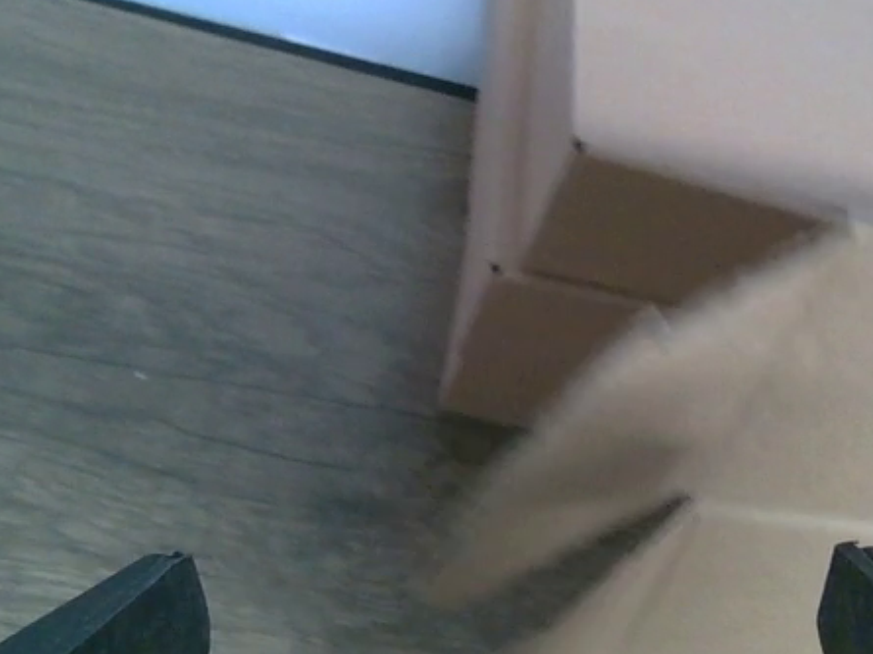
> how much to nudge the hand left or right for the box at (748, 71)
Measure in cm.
Right by 8.7 cm.
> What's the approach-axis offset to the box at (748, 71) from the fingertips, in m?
0.221 m.
